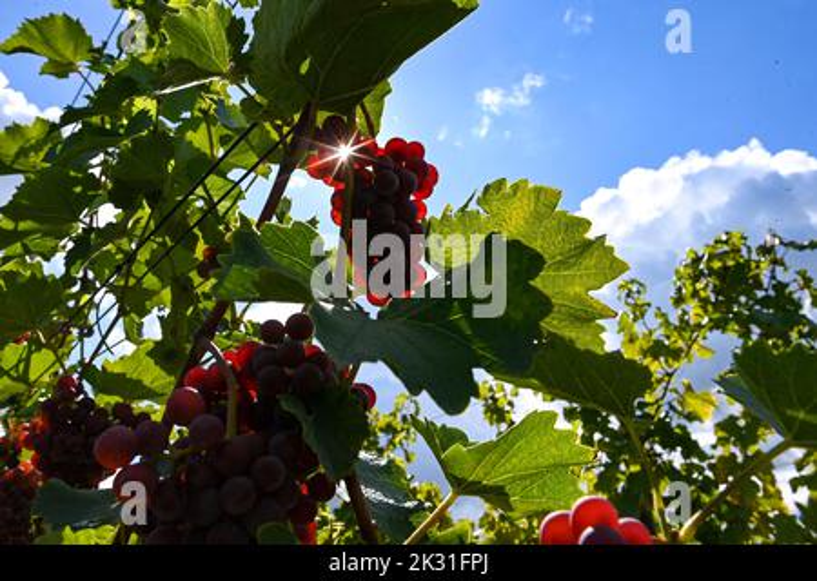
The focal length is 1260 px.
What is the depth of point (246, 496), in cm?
55.3
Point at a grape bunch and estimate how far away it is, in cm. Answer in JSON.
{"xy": [242, 460], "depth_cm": 56.2}
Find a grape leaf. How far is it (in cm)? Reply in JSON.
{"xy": [443, 334], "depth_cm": 61.6}
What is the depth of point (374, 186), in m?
0.70
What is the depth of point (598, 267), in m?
0.71
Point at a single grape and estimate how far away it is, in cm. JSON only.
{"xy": [601, 536], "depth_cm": 47.4}
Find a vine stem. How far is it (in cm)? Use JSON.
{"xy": [264, 216], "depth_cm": 75.0}
